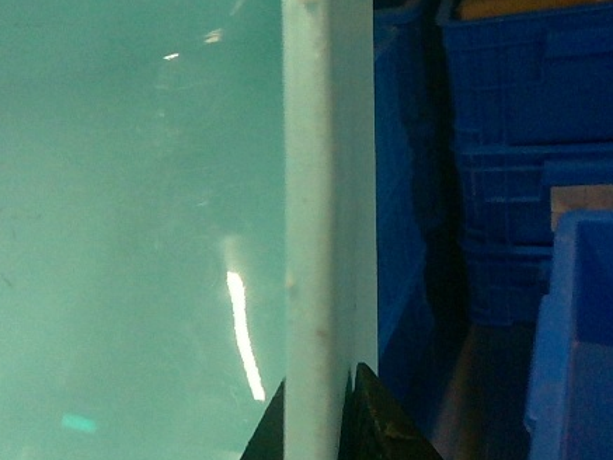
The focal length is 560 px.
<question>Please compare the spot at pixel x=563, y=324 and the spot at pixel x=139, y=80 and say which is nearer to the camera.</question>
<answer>the spot at pixel x=139, y=80</answer>
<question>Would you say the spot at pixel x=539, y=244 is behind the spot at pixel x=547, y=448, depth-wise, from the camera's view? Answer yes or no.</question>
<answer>yes</answer>
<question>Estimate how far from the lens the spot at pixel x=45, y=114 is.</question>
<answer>17.1 centimetres</answer>
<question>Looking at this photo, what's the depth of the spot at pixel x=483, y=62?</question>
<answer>64.3 centimetres</answer>
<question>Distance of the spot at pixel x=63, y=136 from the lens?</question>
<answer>16.9 centimetres</answer>
